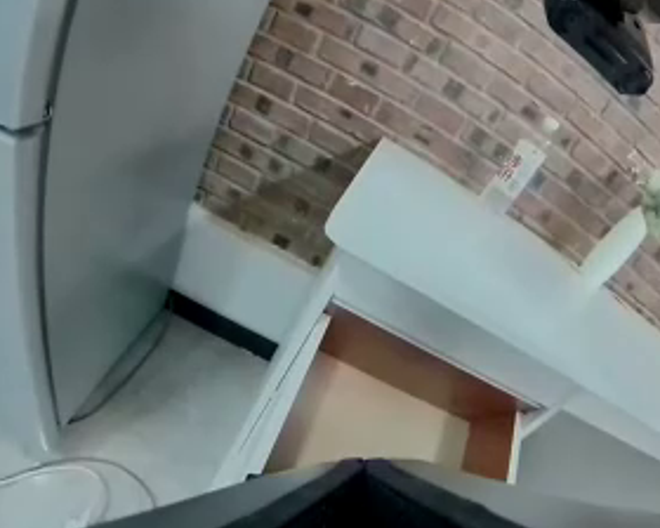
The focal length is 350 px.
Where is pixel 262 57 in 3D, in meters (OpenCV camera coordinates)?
(-0.154, -0.461, 0.742)

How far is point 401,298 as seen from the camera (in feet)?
1.071

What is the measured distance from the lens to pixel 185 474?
0.718 meters

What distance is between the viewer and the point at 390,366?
0.422 meters

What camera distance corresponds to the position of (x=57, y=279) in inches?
17.62

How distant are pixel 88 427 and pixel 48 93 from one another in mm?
728

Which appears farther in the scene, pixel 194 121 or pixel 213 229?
pixel 213 229

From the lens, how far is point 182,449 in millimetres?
764

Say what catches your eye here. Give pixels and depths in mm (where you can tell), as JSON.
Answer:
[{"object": "brick wall", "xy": [401, 17], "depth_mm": 659}, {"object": "white console table", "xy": [543, 298]}]

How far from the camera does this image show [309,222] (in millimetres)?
905

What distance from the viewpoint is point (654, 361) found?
519mm

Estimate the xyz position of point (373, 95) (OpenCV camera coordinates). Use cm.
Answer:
(9.1, -37.0, 74.2)

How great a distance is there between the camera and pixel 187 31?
0.455 meters

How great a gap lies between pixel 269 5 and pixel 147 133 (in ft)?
1.390

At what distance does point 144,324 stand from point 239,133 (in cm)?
57.0

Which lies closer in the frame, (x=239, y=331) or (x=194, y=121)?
(x=194, y=121)

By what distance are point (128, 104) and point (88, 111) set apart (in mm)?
76

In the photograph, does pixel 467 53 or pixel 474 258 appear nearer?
pixel 474 258
